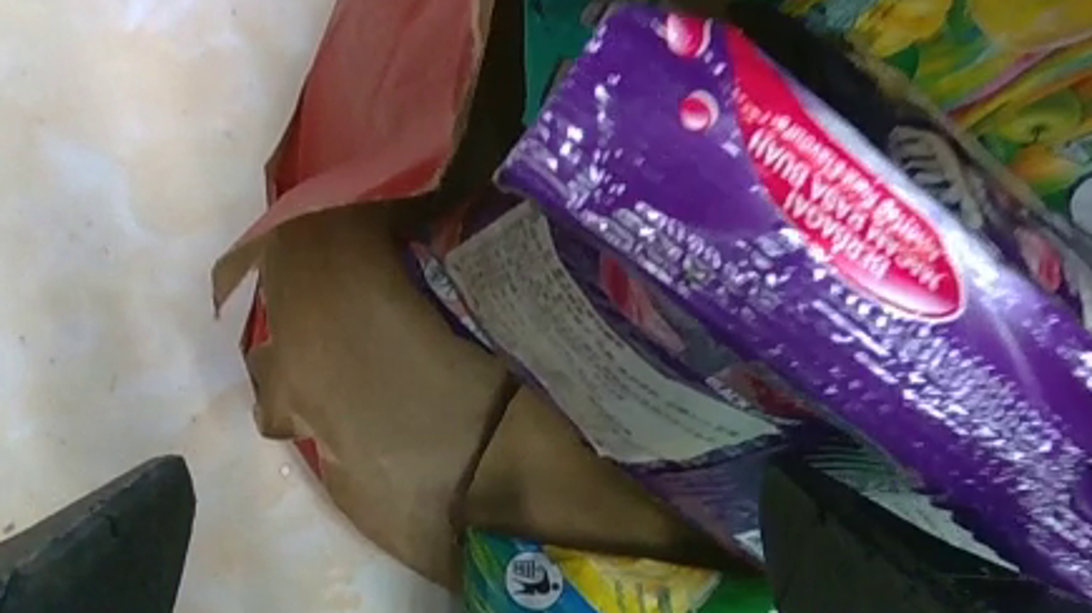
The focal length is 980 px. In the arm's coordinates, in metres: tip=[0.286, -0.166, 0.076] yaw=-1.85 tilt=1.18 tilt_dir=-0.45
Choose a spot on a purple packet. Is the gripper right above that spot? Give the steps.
Purple packet: at (676, 157)
Spot straight below the gripper: (364, 526)
Offset right in the image ≈ -0.006 m, ignoring height (the point only appears right of the landing spot because of the viewpoint)
Offset up in the image ≈ 0.022 m
Image right, in the arm's axes = (cos(yaw), sin(yaw)) = (cos(-1.85), sin(-1.85)) = (-0.276, -0.961)
Image up, in the arm's axes = (-sin(yaw), cos(yaw)) = (0.961, -0.276)
Move = offset right × image right + offset up × image up = -0.006 × (-0.276, -0.961) + 0.022 × (0.961, -0.276) = (0.023, 0.000) m
Goal = tip + move = (0.286, -0.166) + (0.023, 0.000) = (0.309, -0.166) m
Distance to move = √(0.023² + 0.000²) = 0.023 m
Lined up (within 0.02 m)? 0.023 ≥ 0.02, so no
